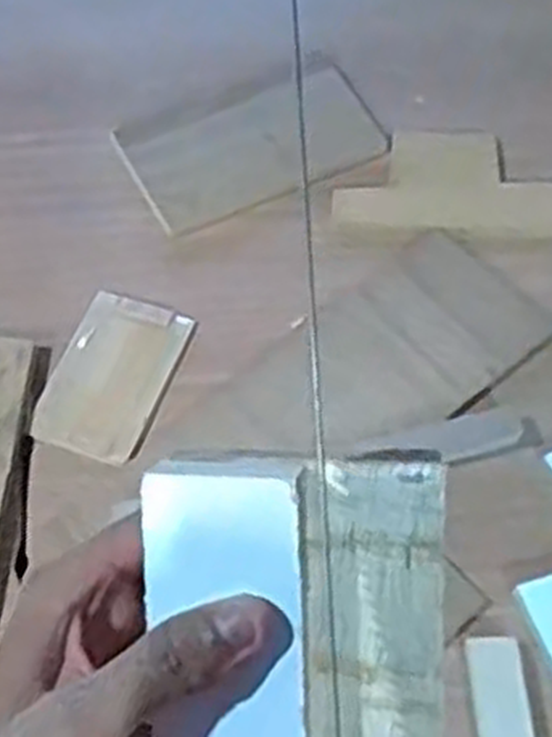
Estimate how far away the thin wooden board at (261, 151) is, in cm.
96.2
